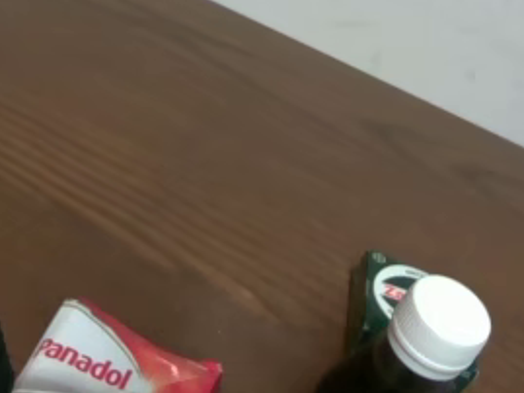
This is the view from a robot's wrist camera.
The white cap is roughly 2.9 cm across.
